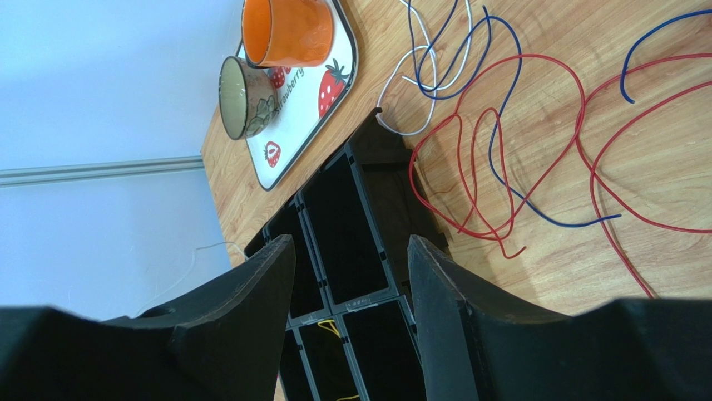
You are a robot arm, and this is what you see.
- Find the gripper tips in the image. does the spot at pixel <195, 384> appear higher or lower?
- Lower.
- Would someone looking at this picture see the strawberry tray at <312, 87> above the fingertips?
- Yes.
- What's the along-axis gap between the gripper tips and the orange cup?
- Roughly 31.9 cm.
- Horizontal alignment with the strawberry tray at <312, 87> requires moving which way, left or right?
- Left.
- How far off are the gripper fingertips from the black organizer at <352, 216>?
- Roughly 28.2 cm.
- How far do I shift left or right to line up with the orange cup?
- Left 7.1 cm.
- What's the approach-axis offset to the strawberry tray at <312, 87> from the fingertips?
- Roughly 35.3 cm.
